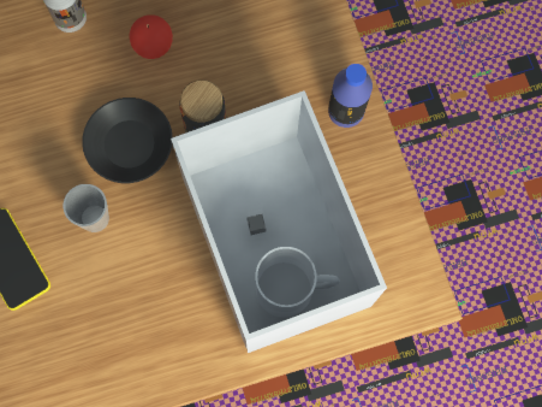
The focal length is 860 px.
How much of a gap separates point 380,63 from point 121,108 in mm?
1185

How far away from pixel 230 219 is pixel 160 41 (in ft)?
0.99

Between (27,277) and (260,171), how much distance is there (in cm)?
39.8

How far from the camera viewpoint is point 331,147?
1381mm

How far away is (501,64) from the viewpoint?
7.909 feet

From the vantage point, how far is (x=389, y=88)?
2388mm

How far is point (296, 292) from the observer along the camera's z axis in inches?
51.65

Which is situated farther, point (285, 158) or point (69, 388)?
point (285, 158)

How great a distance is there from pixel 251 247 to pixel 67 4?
476 millimetres

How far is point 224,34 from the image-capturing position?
4.695ft

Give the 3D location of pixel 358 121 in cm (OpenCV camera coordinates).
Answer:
(13.9, -13.0, 137.9)

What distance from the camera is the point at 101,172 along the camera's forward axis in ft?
4.41

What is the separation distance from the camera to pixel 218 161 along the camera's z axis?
4.435 ft

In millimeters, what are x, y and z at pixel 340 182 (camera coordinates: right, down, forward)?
(95, -29, 1188)

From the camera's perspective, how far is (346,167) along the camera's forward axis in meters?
1.37
